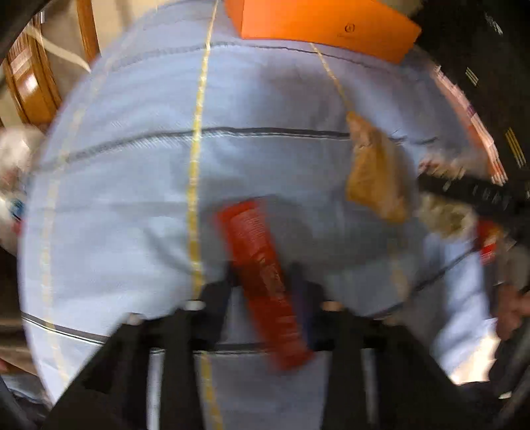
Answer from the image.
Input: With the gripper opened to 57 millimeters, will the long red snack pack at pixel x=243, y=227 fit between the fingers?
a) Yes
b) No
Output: a) Yes
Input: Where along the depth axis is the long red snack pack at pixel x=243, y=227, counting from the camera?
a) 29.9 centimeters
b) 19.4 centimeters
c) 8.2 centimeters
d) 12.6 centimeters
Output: d) 12.6 centimeters
